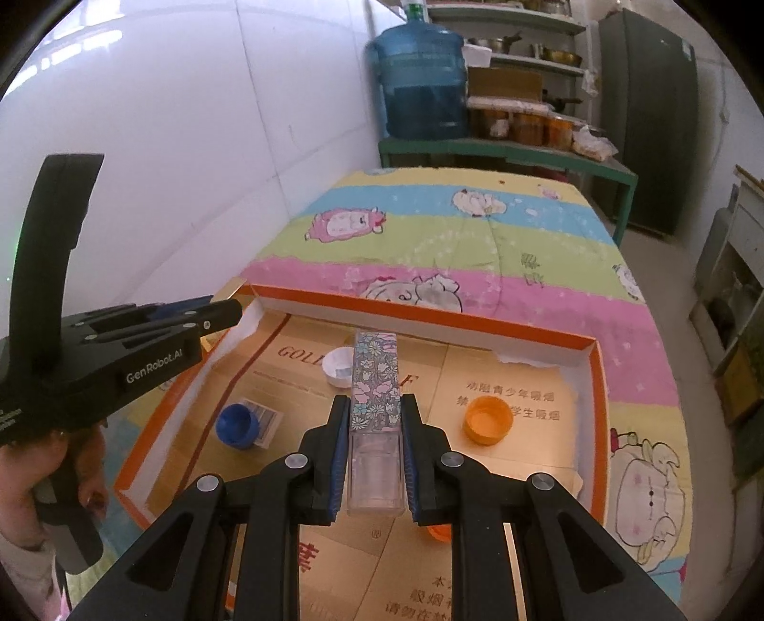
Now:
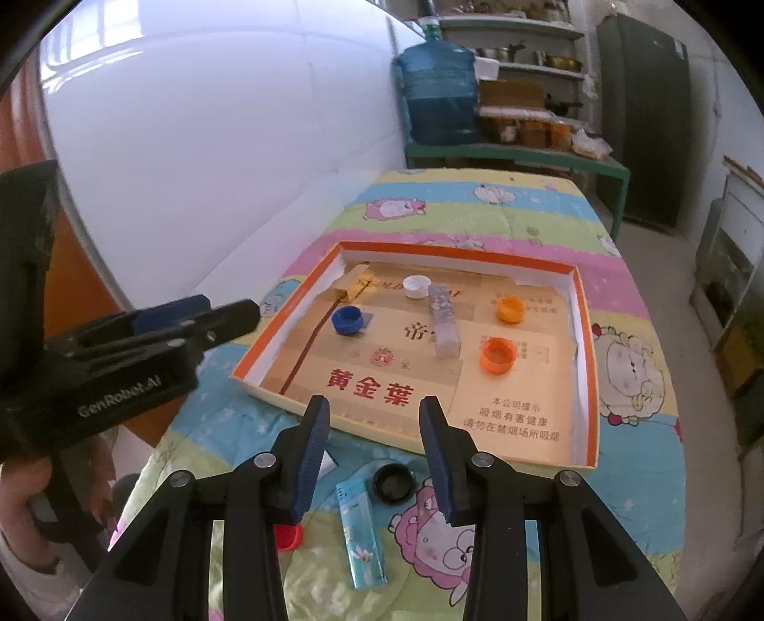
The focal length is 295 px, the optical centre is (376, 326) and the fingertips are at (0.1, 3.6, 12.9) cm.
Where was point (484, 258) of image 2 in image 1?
[458, 324]
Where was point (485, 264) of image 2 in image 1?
[459, 331]
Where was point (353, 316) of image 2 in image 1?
[247, 419]
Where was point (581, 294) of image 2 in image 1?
[601, 387]
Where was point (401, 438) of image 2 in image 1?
out of view
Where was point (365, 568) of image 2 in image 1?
out of view
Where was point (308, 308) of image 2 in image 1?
[202, 387]
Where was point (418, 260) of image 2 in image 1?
[359, 319]
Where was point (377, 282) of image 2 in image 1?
[295, 350]
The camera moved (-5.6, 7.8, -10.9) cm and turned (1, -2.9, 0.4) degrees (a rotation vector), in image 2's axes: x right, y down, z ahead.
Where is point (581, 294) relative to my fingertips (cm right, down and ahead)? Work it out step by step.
Same point in image 1: (601, 387)
Lens distortion: too large to triangulate
Depth ≈ 24.1 cm
Right of the camera ≈ 20.5 cm
Down from the camera ≈ -3.2 cm
Offset = (right, down, depth) − fingertips = (20.5, -3.2, 24.1) − (0.1, 3.6, 12.9) = (20.4, -6.8, 11.2) cm
Is that point where the fingertips would close? no
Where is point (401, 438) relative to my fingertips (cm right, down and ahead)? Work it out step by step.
Same point in image 1: out of view, so can't triangulate
Depth ≈ 18.6 cm
Right of the camera ≈ 1.7 cm
Down from the camera ≈ 7.4 cm
Offset = (right, down, depth) − fingertips = (1.7, 7.4, 18.6) − (0.1, 3.6, 12.9) = (1.6, 3.8, 5.7) cm
Is that point where the fingertips would close? no
